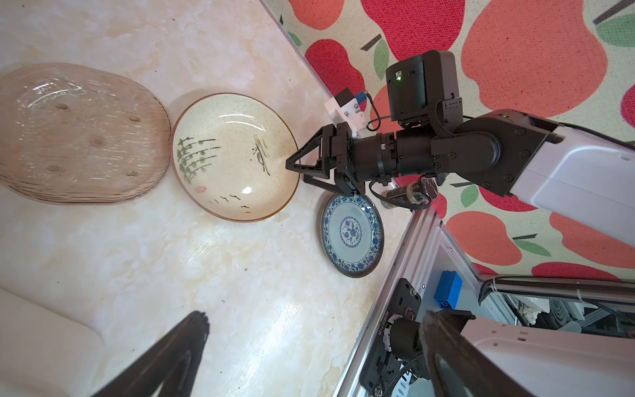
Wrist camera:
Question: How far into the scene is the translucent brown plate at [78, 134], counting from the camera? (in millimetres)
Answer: It's 249 millimetres away.

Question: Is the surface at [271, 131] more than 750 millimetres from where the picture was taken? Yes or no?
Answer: No

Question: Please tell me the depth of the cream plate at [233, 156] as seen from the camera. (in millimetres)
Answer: 338 millimetres, roughly.

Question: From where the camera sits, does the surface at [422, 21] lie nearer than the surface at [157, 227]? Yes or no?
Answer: No

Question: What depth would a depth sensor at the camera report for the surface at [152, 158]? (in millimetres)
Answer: It's about 281 millimetres away.

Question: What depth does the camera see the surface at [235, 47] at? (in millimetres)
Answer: 379 millimetres or so.

